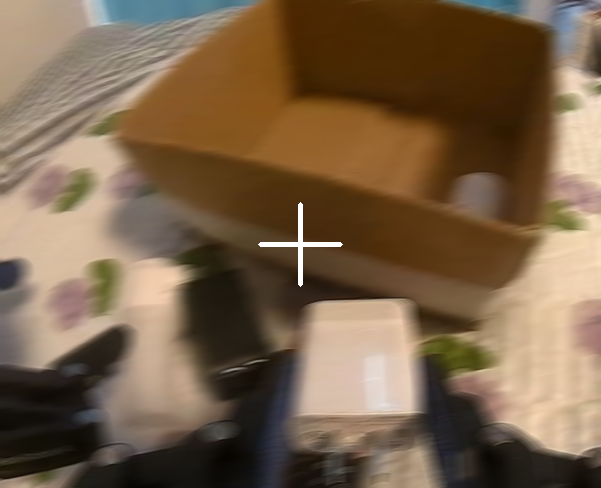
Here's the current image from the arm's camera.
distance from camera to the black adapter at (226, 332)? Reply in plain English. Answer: The black adapter at (226, 332) sits about 0.189 meters away.
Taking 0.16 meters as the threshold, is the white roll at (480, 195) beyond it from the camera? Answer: Yes.
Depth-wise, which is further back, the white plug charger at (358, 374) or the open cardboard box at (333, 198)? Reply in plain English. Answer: The open cardboard box is further.
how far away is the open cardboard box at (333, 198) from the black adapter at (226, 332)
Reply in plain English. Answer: roughly 0.096 meters
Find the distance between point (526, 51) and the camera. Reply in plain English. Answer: Somewhere near 0.196 meters.
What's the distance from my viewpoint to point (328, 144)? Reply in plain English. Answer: Approximately 0.291 meters.
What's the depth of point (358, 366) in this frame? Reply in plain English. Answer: It's 0.107 meters away.
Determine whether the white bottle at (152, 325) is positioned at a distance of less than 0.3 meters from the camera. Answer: Yes.
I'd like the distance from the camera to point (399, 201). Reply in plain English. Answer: Around 0.121 meters.
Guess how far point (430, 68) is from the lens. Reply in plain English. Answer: About 0.253 meters from the camera.
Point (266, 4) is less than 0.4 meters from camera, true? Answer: Yes.
